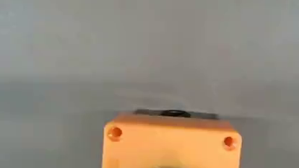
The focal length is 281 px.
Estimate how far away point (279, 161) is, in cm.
22.9
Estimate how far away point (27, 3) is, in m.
0.22
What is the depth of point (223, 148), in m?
0.17
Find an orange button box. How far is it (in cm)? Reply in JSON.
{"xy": [172, 158], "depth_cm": 16.6}
